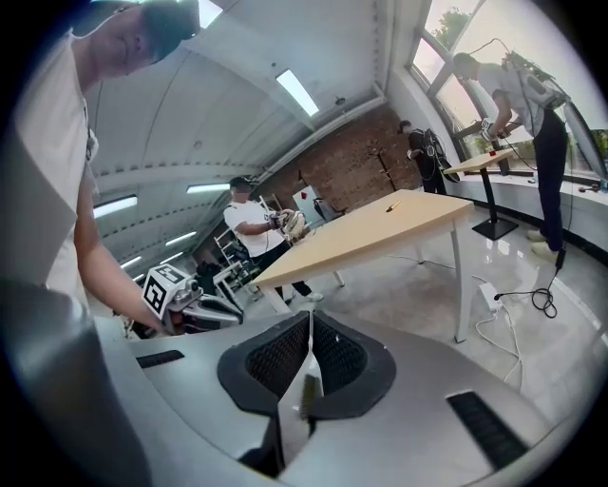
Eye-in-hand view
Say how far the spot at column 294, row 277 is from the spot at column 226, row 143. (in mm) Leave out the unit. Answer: 2606
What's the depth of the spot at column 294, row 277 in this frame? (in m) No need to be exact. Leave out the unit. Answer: 0.56
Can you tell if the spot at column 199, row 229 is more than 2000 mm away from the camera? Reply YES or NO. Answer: YES.
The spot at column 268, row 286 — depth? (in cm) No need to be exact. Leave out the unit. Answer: 65
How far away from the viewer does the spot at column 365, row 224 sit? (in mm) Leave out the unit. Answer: 600
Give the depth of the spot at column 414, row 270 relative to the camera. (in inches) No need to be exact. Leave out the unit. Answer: 43
